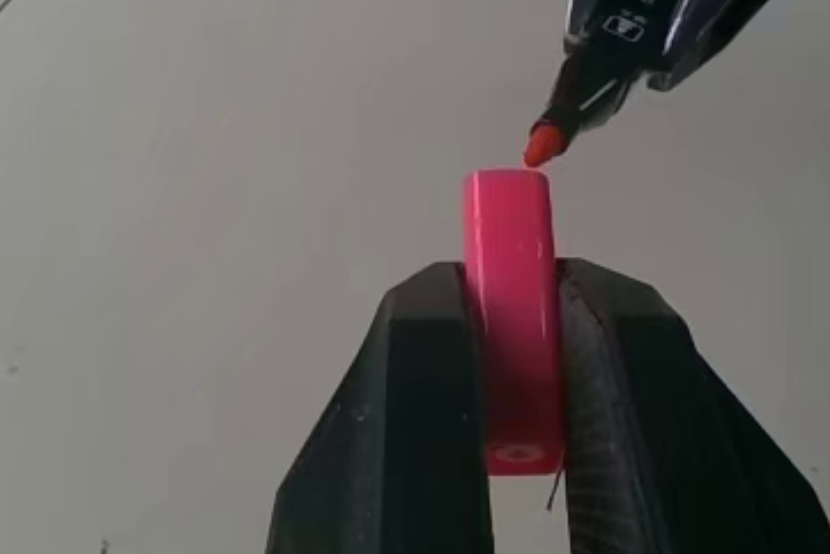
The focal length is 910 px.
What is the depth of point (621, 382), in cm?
7.2
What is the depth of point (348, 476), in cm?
6.7
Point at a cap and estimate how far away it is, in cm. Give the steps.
Pixel: (513, 270)
Edges: (503, 168), (524, 473)
Size in pixels = sqrt((524 - 503)**2 + (473 - 168)**2) = 306 px
True size ~ 3.2 cm
Distance = focal length * true size / size in pixels = 910 * 3.2 / 306 = 9.5 cm
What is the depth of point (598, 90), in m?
0.121
